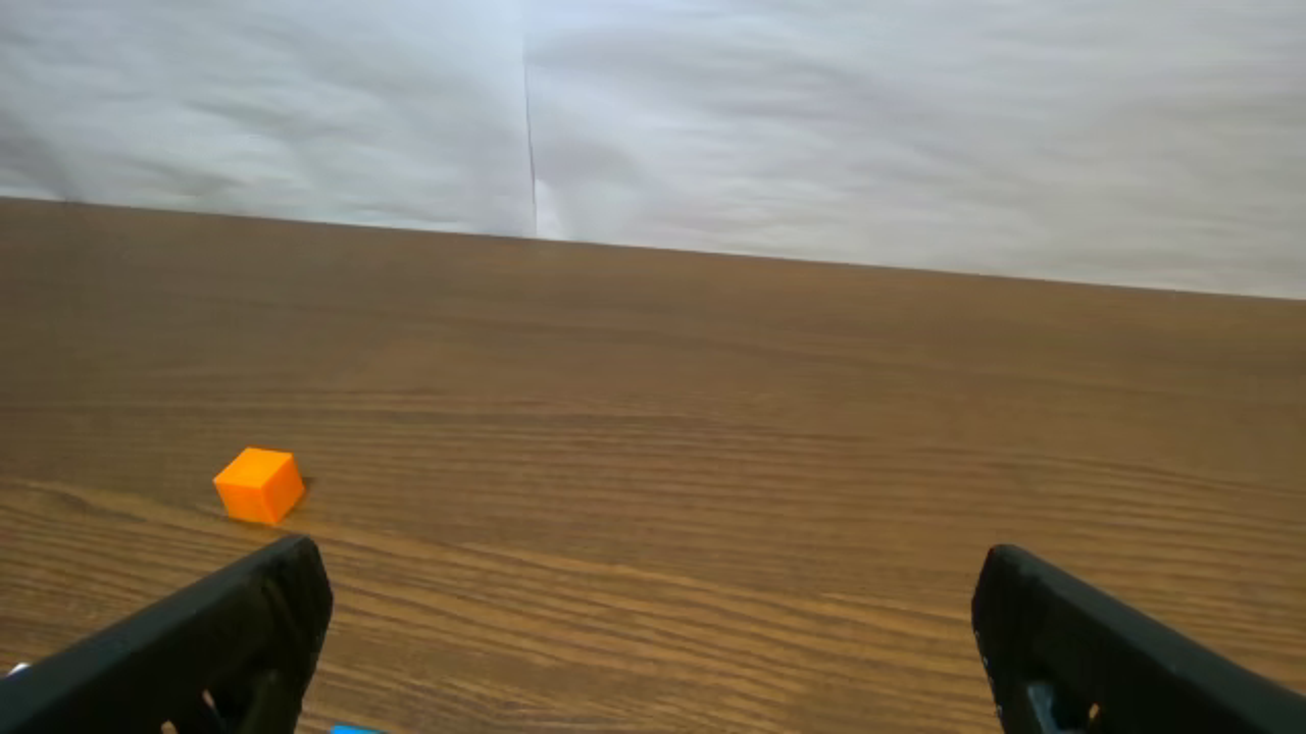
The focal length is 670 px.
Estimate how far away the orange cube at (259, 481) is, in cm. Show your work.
Real span: about 3.8 cm
Edge pixels: (253, 523), (264, 448)
Apparent span = sqrt((264 - 253)^2 + (523 - 448)^2) = 76 px
Depth = focal length * real span / apparent span = 670 * 3.8 / 76 = 33.5 cm
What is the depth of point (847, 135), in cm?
56.4
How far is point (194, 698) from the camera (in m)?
0.072
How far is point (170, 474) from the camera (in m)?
0.372
